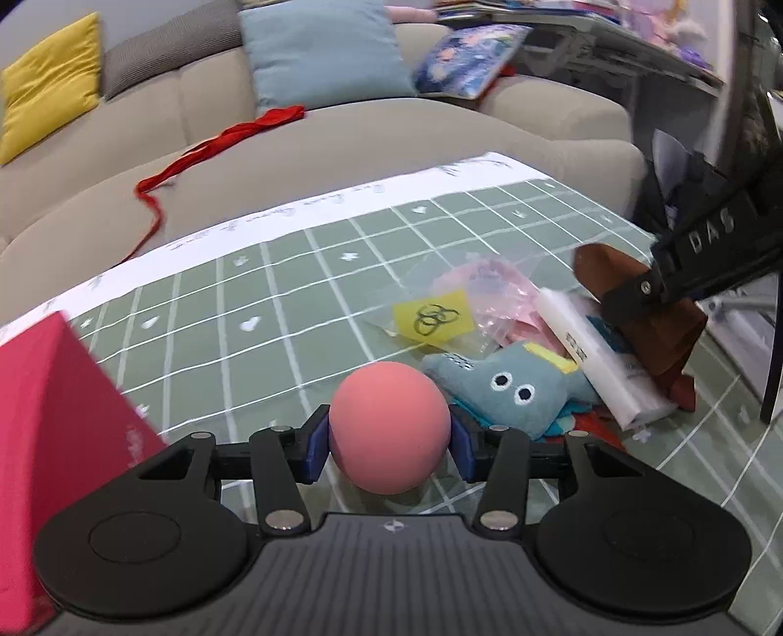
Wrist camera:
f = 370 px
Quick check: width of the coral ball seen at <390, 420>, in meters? 0.040 meters or so.
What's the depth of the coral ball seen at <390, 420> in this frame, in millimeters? Around 113 millimeters.
